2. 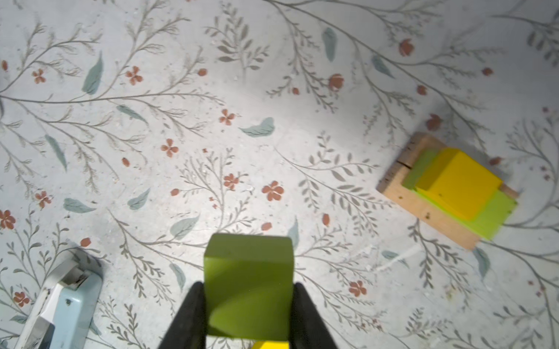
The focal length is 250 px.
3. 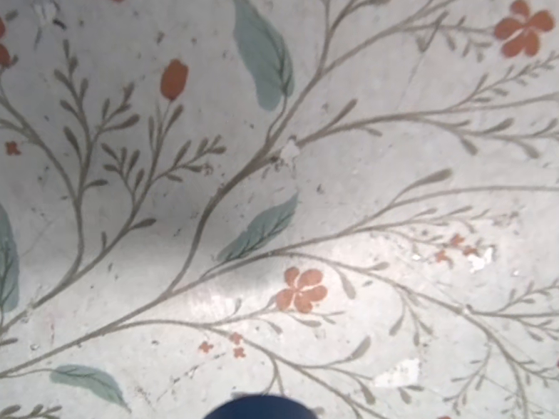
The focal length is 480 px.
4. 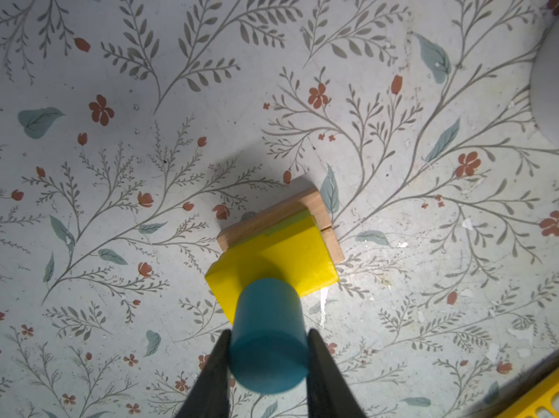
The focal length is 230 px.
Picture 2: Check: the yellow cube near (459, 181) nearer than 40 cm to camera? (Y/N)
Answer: Y
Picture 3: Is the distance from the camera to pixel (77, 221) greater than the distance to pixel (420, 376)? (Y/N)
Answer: N
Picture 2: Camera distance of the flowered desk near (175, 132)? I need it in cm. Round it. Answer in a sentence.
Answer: It's roughly 20 cm from the lens.
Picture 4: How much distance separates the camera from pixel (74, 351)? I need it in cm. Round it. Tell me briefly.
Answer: Approximately 20 cm.
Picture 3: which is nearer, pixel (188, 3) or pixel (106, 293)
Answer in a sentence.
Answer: Pixel (188, 3) is in front.
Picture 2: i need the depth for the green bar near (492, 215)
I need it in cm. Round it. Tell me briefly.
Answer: 18 cm from the camera.
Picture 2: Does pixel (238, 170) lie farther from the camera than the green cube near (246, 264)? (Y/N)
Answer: Y
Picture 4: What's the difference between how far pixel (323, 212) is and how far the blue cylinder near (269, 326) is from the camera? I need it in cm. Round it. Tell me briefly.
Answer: by 7 cm
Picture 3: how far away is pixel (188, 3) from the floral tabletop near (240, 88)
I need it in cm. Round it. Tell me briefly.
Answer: approx 2 cm
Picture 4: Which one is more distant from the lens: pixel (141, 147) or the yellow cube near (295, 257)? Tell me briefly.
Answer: Pixel (141, 147).
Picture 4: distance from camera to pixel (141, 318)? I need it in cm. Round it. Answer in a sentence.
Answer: The camera is 19 cm from pixel (141, 318).
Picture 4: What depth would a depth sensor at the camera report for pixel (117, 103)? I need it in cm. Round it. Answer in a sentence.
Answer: I'd say 15 cm.
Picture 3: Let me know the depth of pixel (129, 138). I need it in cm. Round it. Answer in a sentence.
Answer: Pixel (129, 138) sits about 13 cm away.
